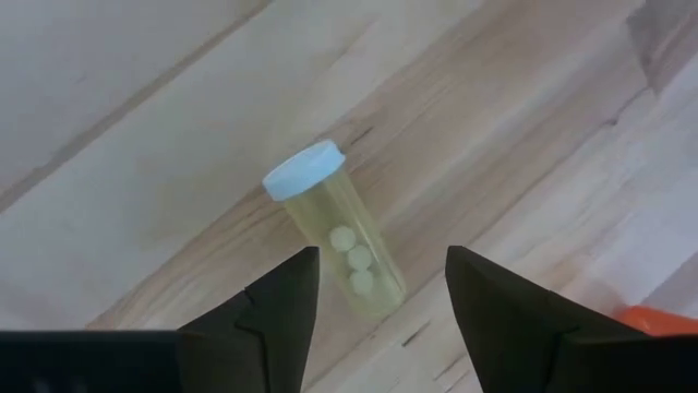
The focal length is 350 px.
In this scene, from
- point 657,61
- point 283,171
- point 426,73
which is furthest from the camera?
point 657,61

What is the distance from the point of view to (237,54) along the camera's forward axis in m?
0.12

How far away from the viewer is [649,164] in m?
0.17

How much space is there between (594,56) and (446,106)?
0.07 meters

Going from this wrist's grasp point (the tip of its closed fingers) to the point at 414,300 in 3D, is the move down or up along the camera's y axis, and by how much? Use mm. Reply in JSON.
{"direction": "down", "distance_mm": 26}

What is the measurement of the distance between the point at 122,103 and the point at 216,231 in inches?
2.00

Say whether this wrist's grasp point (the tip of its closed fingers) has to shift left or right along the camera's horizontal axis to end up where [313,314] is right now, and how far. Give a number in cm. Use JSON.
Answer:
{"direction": "left", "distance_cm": 2.0}

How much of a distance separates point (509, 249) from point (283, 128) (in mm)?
112

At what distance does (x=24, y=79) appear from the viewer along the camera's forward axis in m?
0.10

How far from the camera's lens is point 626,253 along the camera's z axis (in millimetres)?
178

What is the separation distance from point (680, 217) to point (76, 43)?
0.27 meters

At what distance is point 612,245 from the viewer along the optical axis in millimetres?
174

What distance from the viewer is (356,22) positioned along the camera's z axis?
4.89 inches

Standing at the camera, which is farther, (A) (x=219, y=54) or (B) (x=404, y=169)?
(B) (x=404, y=169)

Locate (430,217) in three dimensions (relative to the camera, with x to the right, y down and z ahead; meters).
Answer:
(0.033, 0.008, 0.146)

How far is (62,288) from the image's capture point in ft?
0.38

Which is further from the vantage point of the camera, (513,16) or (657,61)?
(657,61)

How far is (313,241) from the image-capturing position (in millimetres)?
135

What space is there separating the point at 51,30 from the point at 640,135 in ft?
0.77

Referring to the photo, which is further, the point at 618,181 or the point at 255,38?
the point at 618,181

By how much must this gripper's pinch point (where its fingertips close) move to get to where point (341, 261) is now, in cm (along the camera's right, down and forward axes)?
(-1.4, 0.6, 3.0)

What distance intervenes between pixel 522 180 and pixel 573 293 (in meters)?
0.07

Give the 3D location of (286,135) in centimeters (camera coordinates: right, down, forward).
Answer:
(-2.3, -2.2, 12.6)

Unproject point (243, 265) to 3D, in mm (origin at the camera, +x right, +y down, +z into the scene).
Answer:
(-39, 25, 131)

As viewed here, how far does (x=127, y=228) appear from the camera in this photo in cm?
11.8

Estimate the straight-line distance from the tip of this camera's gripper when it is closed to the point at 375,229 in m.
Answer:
0.03

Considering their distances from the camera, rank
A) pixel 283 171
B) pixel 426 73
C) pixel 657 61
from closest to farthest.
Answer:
pixel 283 171 → pixel 426 73 → pixel 657 61
